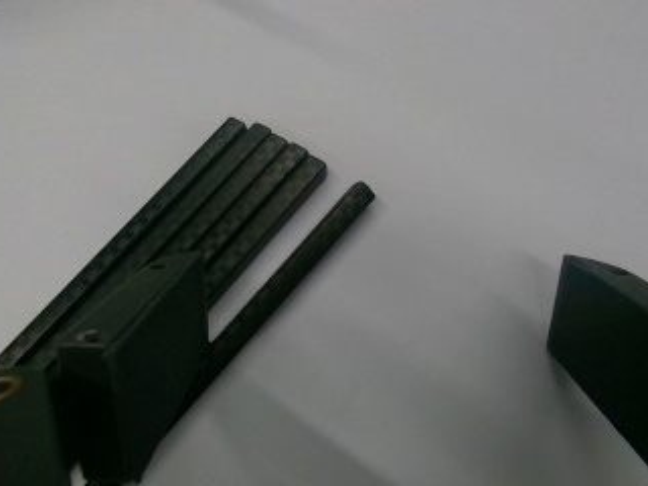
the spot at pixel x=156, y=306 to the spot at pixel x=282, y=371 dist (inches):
1.6
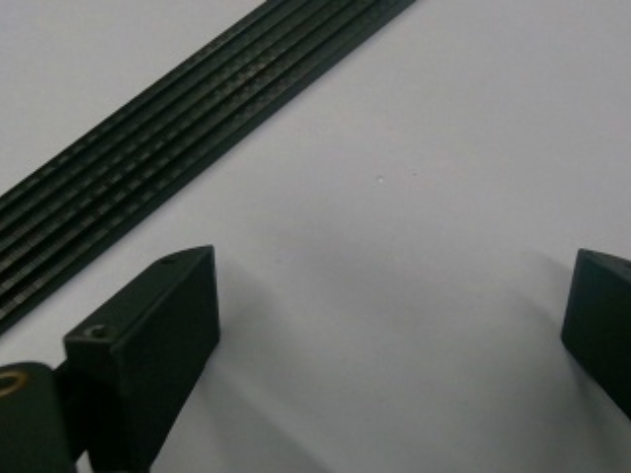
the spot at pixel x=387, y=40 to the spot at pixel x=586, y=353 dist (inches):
4.6
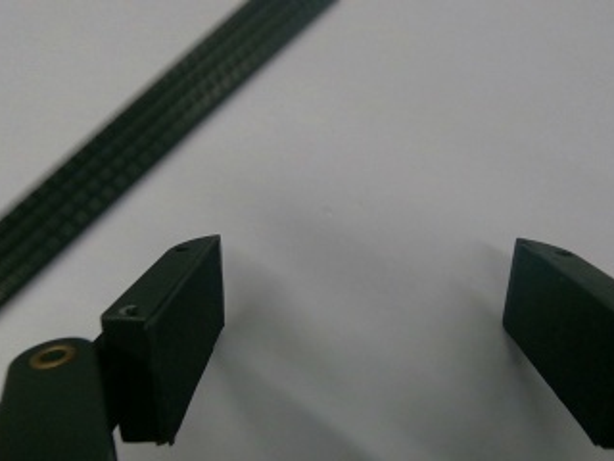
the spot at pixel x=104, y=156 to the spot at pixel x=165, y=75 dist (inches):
1.4
